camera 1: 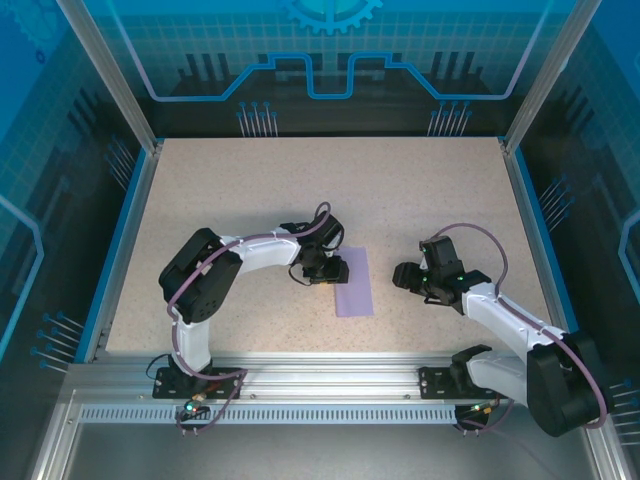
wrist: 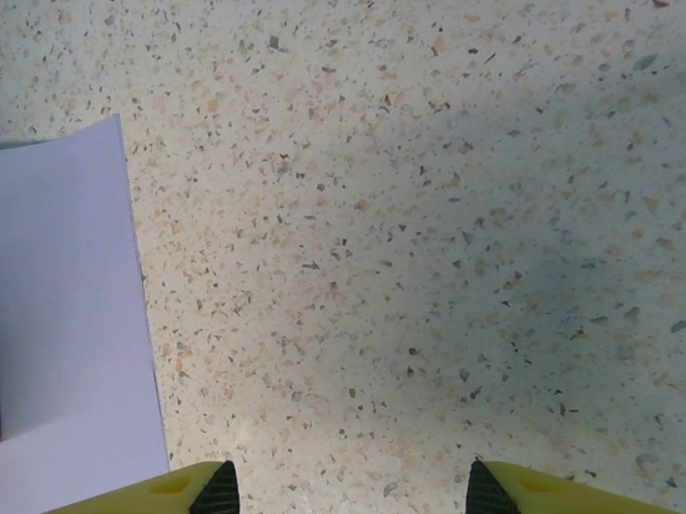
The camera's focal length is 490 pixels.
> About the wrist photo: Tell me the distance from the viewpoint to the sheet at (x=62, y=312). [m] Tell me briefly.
Around 0.184 m.
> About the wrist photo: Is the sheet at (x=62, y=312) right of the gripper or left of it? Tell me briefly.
It's left for the sheet at (x=62, y=312).
